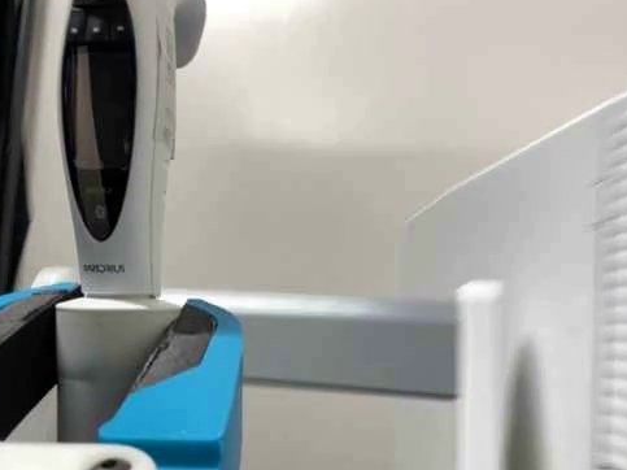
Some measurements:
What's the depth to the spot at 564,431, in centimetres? Looks like 27.2cm.
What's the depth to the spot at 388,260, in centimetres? It's 97.6cm away.
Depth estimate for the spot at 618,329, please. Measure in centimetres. It's about 24.0cm away.
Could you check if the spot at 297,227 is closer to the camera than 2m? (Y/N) Y
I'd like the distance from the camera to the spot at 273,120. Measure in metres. About 1.060m from the camera.
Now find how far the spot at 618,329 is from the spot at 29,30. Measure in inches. Estimated: 47.2in.
